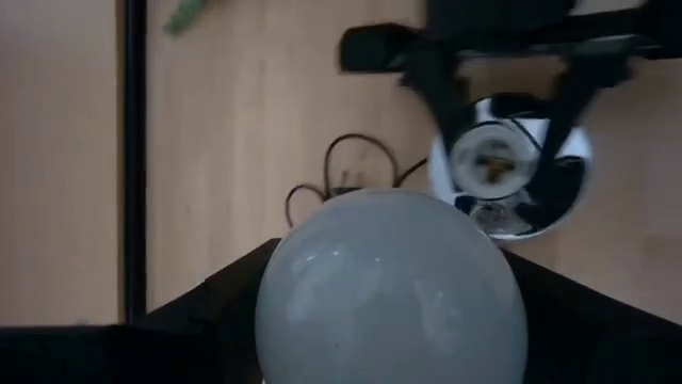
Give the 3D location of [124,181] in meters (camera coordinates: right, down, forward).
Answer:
(-0.305, -0.018, 0.475)

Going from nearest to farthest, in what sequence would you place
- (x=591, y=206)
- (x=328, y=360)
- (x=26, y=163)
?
(x=328, y=360)
(x=591, y=206)
(x=26, y=163)

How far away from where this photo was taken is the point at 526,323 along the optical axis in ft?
0.242

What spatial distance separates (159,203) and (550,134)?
0.434 meters

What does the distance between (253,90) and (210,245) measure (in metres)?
0.180

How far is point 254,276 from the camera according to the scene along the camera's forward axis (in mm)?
79

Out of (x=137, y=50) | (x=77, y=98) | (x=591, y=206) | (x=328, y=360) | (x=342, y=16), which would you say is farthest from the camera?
(x=77, y=98)

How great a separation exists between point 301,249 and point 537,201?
0.552 ft

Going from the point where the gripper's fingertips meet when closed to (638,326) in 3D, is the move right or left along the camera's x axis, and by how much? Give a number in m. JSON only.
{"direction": "right", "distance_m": 0.039}

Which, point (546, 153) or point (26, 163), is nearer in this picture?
point (546, 153)

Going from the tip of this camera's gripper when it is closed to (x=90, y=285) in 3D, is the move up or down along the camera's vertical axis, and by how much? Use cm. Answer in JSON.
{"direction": "down", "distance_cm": 12.2}

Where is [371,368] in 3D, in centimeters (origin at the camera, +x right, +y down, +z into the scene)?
(0.5, 3.4, 6.7)

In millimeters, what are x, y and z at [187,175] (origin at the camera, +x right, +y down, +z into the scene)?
(-188, -23, 412)

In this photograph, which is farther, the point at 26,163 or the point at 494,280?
the point at 26,163

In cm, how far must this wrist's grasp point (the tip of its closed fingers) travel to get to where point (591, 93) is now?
13.6

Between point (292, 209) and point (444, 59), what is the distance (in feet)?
0.659

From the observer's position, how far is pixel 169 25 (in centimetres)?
40.7

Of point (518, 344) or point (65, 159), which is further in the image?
point (65, 159)

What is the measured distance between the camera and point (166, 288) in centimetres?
43.6

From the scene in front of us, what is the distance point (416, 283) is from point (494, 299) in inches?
0.68

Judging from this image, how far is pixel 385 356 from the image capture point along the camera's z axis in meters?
0.067

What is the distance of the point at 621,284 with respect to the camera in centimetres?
20.3

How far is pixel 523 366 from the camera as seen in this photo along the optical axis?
2.81 inches

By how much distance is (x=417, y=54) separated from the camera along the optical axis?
0.622ft

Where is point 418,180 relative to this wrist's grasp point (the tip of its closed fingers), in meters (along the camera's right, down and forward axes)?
(0.048, -0.030, 0.161)

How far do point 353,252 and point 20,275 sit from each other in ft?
2.887

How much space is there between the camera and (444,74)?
18.7 cm
